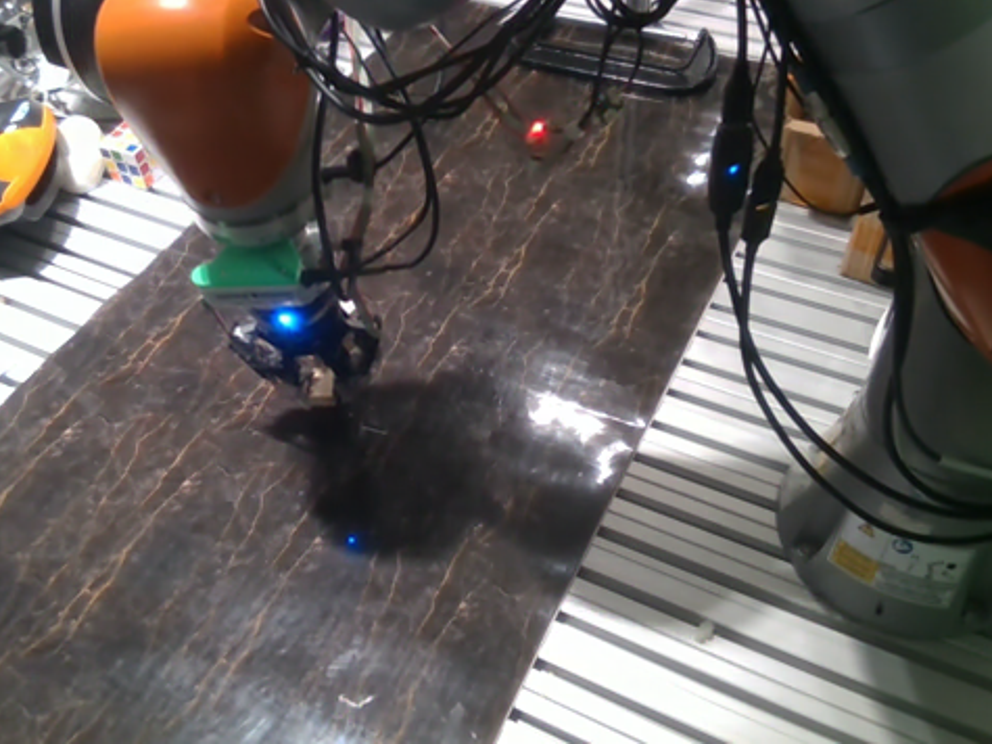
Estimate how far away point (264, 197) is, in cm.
67.0
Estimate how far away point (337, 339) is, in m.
0.849
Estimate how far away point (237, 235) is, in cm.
69.8
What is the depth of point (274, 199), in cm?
67.7
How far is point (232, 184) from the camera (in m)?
0.650
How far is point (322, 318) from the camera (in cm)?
80.8
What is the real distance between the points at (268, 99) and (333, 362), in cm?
30.5
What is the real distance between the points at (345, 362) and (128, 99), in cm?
35.2
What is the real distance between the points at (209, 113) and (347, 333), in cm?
28.6
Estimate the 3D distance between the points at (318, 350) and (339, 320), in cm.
3.5
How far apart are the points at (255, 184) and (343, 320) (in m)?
0.212
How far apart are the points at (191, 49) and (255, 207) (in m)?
0.133
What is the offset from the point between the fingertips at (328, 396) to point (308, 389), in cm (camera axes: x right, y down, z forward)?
-1.9, -0.6, -0.7
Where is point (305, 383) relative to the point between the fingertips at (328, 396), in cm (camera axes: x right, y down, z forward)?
-2.0, -1.2, -1.4
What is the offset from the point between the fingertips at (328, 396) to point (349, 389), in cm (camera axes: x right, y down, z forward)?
2.3, -0.7, -2.1
